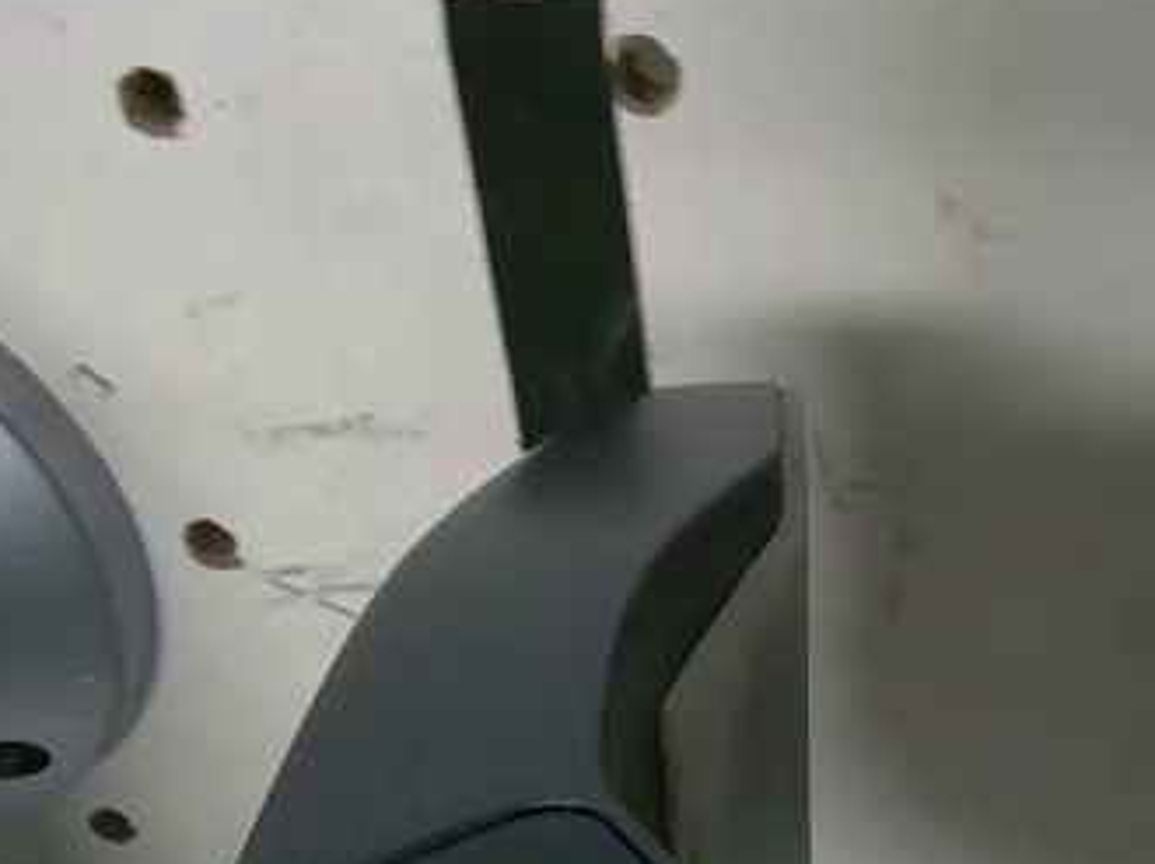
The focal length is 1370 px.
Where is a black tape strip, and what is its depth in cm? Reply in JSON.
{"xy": [547, 218], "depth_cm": 18.0}
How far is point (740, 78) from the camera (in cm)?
16.7
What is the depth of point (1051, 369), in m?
0.182
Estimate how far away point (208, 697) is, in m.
0.235
